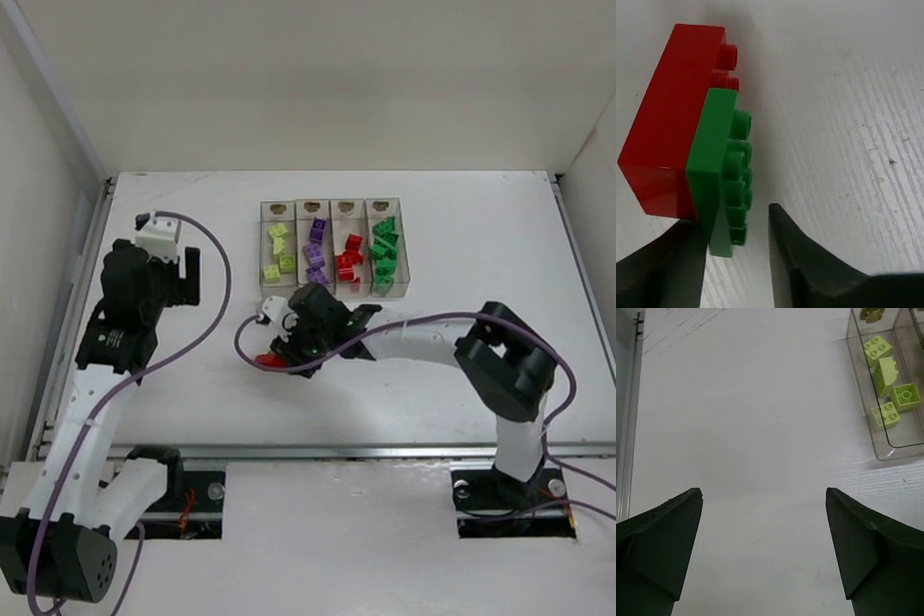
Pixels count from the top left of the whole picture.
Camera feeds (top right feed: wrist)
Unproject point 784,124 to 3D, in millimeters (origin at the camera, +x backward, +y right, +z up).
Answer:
(-157, 6, 13)

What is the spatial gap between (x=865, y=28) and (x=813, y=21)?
21 millimetres

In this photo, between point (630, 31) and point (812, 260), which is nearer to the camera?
point (812, 260)

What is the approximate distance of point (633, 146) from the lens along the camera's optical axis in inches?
3.95

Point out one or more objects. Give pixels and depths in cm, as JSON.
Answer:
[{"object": "thin green brick", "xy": [721, 154], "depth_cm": 9.9}, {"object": "red brick", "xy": [671, 118], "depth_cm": 10.6}]

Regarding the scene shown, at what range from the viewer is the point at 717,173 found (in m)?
0.097

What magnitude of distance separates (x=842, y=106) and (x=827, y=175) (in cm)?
3.0

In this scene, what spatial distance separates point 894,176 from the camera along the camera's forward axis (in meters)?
0.157

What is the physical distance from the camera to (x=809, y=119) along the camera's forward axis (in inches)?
6.13

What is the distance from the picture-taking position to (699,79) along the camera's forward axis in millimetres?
116

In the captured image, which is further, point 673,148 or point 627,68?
point 627,68

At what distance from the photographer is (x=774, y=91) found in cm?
15.5

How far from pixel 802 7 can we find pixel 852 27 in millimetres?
21

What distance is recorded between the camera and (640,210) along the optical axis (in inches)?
6.57

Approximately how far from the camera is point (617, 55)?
0.157 m

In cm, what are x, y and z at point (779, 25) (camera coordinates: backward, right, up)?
(-15.1, 0.4, 5.3)

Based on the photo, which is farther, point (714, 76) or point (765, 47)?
point (765, 47)

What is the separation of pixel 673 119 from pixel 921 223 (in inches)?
4.55
